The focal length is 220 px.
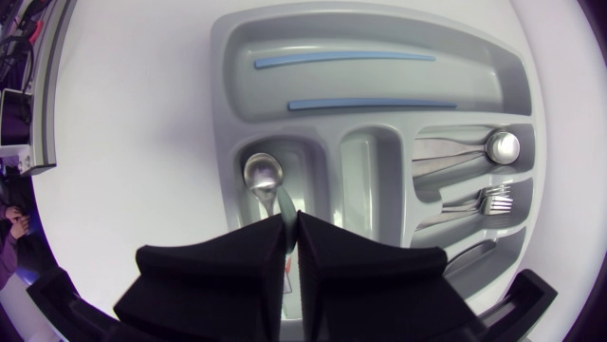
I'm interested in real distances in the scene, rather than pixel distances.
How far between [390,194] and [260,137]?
97 mm

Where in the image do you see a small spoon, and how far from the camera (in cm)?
[263, 173], 14.4 cm

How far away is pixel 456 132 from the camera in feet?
0.578

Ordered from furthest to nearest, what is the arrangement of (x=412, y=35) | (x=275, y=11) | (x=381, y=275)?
(x=412, y=35), (x=275, y=11), (x=381, y=275)

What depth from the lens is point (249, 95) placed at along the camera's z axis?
15.9cm

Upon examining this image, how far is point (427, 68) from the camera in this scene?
0.171 metres

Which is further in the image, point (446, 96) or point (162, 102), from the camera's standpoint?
point (446, 96)

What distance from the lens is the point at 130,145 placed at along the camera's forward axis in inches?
5.98

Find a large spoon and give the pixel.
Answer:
(502, 145)

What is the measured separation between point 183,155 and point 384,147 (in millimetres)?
154

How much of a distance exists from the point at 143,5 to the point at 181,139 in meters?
0.163

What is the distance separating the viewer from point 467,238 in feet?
0.542

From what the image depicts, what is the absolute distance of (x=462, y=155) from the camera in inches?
6.94

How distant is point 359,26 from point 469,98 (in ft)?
0.524

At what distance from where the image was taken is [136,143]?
0.153 metres

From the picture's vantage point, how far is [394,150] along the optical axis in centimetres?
13.3

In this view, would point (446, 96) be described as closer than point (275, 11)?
No

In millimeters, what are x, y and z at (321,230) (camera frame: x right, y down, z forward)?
(9, 24, 71)

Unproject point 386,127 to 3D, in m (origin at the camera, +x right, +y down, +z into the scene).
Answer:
(0.058, -0.020, 0.126)
